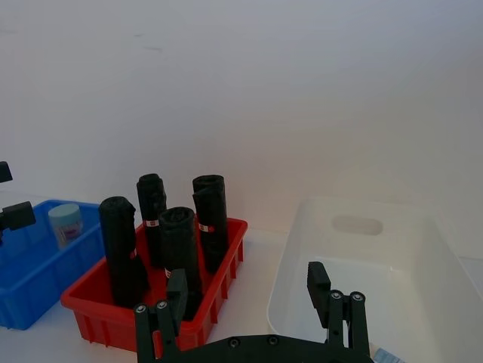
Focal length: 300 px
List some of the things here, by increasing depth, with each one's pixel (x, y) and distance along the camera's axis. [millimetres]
black garbage bag roll: [179, 247]; 336 mm
red plastic basket: [98, 320]; 342 mm
blue plastic basket: [34, 274]; 389 mm
black garbage bag roll: [127, 274]; 394 mm
white plastic bin: [423, 306]; 406 mm
black garbage bag roll: [209, 199]; 431 mm
black garbage bag roll: [152, 196]; 452 mm

